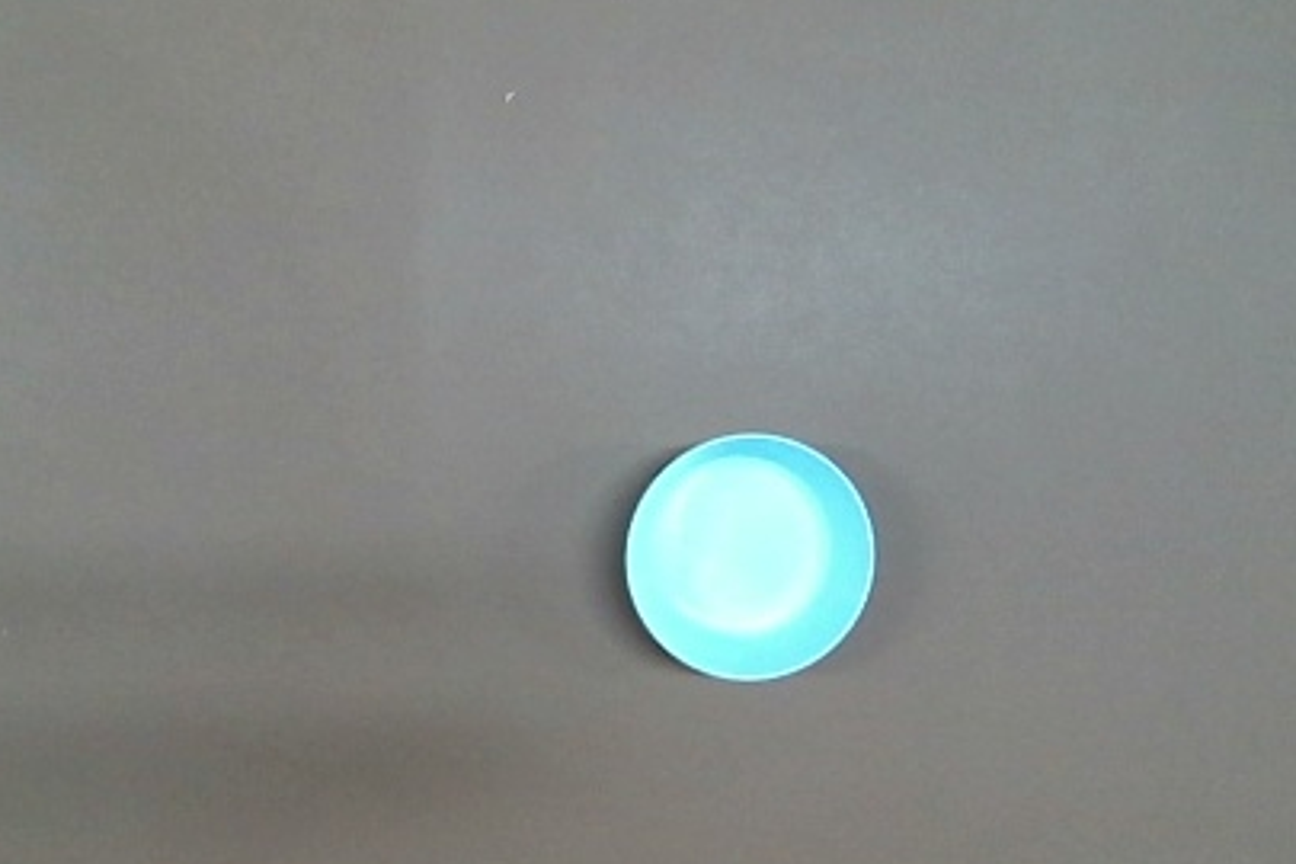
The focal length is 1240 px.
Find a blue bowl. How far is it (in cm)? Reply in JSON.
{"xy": [753, 542], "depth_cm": 63.4}
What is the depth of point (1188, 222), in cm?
62.3
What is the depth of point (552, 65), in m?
0.61
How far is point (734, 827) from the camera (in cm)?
66.3
